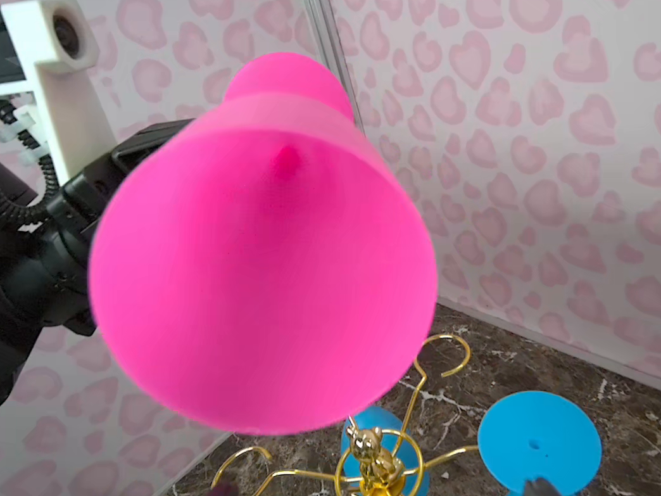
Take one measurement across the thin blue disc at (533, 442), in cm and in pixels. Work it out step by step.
True size: about 7.6 cm
Edge pixels: (478, 439), (600, 446)
Apparent size = sqrt((600 - 478)^2 + (446 - 439)^2) = 122 px
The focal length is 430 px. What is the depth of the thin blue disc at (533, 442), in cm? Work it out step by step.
Depth = focal length * true size / apparent size = 430 * 7.6 / 122 = 26.8 cm
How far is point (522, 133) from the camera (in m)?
0.638
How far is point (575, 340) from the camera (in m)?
0.752
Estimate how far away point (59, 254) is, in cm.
24.9
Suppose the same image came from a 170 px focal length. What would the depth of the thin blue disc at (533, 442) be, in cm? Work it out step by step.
Depth = focal length * true size / apparent size = 170 * 7.6 / 122 = 10.6 cm
